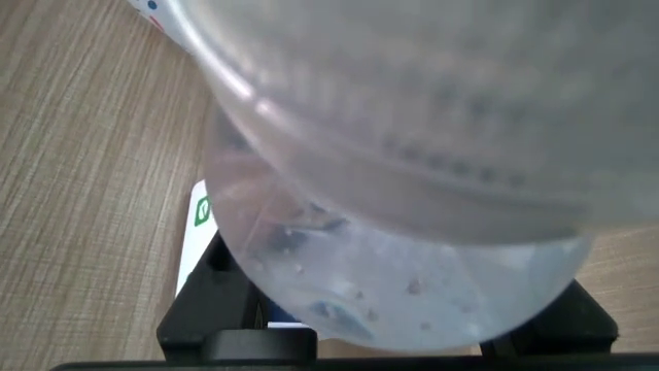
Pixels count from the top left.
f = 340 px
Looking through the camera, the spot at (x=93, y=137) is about 19 cm away.
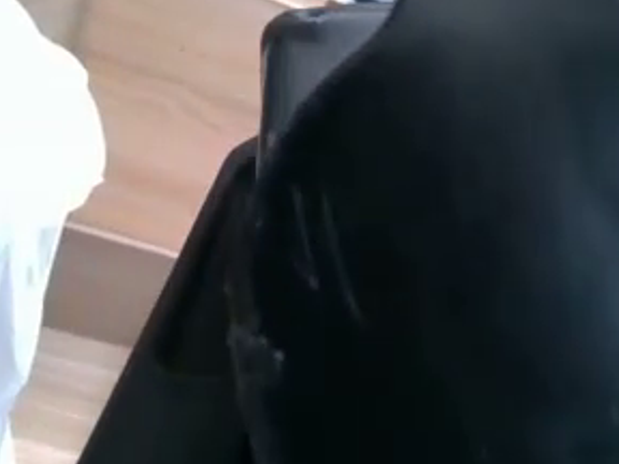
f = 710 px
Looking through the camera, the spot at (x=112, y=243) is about 82 cm away.
